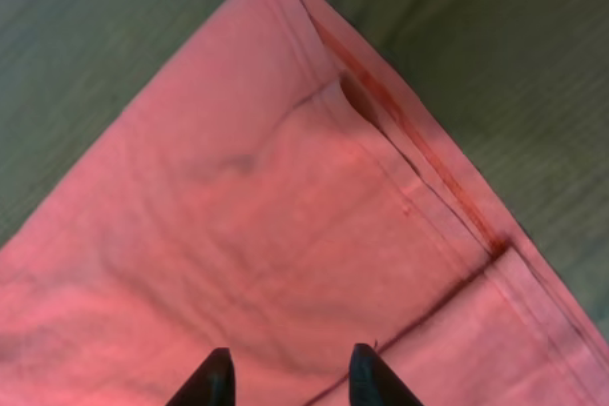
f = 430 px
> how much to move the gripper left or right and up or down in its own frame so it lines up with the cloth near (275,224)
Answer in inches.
left: 0.4, down: 1.6
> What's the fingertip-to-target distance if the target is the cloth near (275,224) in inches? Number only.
6.9
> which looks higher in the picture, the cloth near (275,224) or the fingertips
the cloth near (275,224)
